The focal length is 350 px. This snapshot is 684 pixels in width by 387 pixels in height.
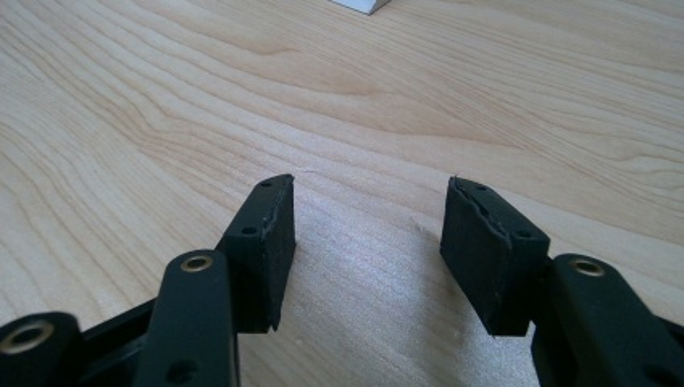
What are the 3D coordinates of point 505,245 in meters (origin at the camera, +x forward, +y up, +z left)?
(0.066, -0.010, -0.031)

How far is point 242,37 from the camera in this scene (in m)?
0.17

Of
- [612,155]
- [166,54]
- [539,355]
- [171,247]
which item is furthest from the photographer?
[166,54]

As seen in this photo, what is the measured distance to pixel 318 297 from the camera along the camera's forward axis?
9.9 centimetres

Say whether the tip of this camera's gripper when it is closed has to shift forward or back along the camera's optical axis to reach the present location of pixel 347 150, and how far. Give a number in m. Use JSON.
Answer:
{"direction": "forward", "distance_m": 0.019}

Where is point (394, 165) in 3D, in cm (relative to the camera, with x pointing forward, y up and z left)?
(12.7, 1.0, -1.9)

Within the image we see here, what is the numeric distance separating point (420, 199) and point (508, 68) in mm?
90

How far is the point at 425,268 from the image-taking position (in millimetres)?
104

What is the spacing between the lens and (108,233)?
110mm

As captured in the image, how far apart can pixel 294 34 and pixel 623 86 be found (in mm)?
155

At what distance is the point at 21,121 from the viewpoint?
0.14 metres

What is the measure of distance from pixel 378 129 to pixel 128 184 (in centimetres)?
9.3

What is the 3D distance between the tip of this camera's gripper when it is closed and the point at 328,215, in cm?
1.3

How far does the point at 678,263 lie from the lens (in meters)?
0.11

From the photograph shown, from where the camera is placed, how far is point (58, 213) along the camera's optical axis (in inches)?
4.47

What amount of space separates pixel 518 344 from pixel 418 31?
15.2 cm

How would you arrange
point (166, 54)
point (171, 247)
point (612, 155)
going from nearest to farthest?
point (171, 247), point (612, 155), point (166, 54)

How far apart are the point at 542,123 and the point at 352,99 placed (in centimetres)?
7.8

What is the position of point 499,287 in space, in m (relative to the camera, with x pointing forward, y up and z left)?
(0.068, -0.019, -0.031)

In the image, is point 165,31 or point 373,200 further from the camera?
point 165,31

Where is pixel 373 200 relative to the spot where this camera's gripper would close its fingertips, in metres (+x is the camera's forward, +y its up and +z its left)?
(0.006, 0.004, -0.002)

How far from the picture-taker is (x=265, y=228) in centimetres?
7.0

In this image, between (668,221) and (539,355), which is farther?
(668,221)

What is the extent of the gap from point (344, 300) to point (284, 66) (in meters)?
0.11

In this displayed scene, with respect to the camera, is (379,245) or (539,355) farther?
(379,245)

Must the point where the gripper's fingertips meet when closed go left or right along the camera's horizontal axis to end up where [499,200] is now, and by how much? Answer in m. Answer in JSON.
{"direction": "right", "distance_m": 0.027}

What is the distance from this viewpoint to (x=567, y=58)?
16.7 cm
